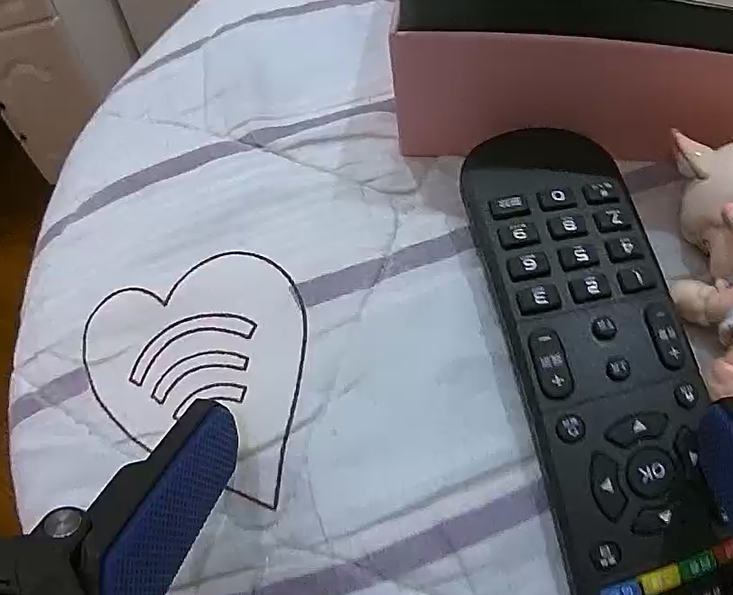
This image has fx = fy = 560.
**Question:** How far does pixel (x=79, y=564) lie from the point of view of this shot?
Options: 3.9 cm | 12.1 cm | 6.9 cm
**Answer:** 6.9 cm

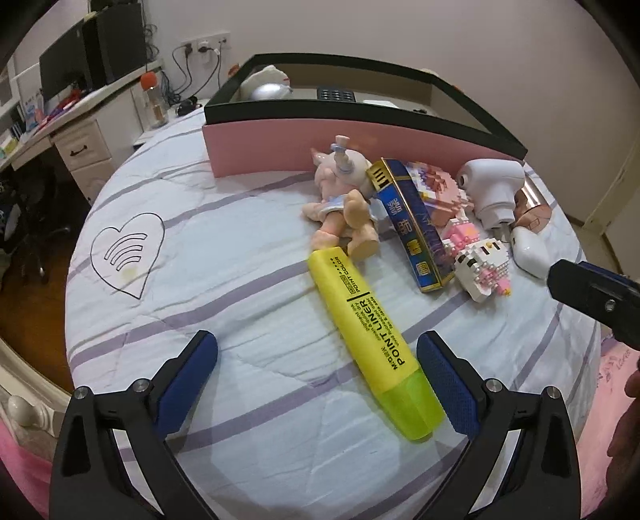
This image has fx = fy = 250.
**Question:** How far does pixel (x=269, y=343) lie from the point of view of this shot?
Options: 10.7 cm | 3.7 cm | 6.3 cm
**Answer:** 10.7 cm

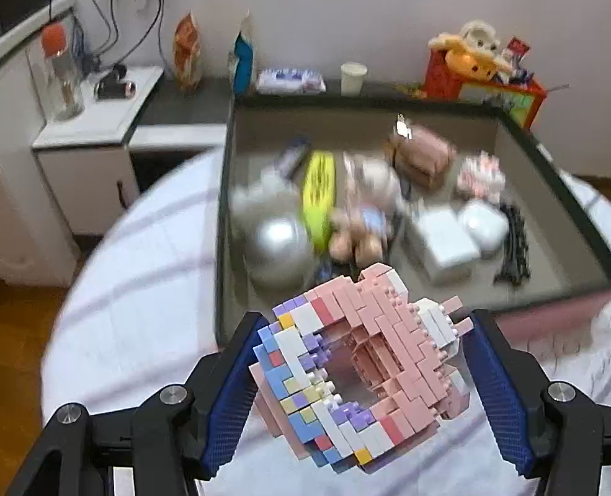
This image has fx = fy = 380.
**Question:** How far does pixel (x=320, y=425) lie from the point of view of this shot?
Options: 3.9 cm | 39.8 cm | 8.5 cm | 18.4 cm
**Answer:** 8.5 cm

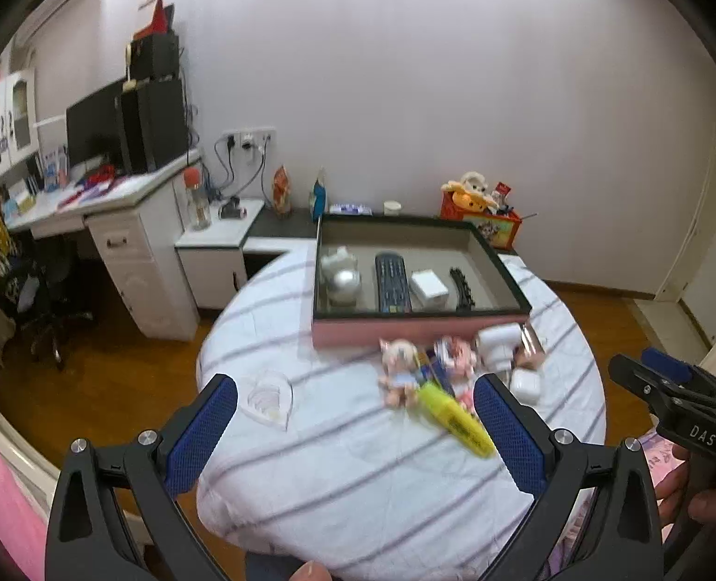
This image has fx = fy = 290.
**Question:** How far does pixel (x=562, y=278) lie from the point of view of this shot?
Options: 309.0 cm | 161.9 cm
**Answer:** 161.9 cm

